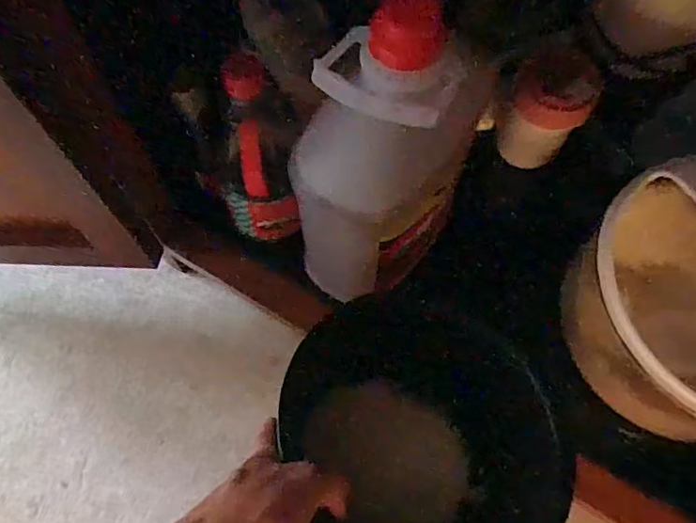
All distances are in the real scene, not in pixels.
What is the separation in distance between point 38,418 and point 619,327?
2.170 feet

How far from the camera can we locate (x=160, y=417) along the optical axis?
26.74 inches

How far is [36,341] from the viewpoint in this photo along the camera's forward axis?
0.70m

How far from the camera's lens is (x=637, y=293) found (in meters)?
0.57

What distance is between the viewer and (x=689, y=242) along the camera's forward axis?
551 mm

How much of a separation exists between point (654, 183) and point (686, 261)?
0.281 ft

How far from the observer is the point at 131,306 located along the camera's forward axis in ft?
2.42

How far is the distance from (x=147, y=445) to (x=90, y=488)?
0.08 m

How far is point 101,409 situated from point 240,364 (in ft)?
0.58

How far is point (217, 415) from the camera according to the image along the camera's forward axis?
672 millimetres

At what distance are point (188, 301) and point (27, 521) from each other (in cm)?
30.6

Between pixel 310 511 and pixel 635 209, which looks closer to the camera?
pixel 310 511

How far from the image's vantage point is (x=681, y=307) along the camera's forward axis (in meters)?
0.56

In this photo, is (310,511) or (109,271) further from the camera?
(109,271)

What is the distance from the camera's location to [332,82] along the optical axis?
35.1 cm

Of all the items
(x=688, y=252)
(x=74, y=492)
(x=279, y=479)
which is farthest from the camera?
(x=74, y=492)

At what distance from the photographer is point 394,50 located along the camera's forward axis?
384 millimetres

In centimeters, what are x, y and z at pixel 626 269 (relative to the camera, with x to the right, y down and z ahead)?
(29.1, 0.8, 57.3)

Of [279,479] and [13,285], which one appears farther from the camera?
[13,285]

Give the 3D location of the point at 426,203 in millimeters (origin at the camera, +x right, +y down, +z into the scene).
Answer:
(68, -50, 476)

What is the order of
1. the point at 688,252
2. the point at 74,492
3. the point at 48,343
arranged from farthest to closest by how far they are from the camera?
the point at 48,343
the point at 74,492
the point at 688,252

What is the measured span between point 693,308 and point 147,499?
629 mm

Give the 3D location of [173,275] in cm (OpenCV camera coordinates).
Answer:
(-23.7, 1.8, 74.6)
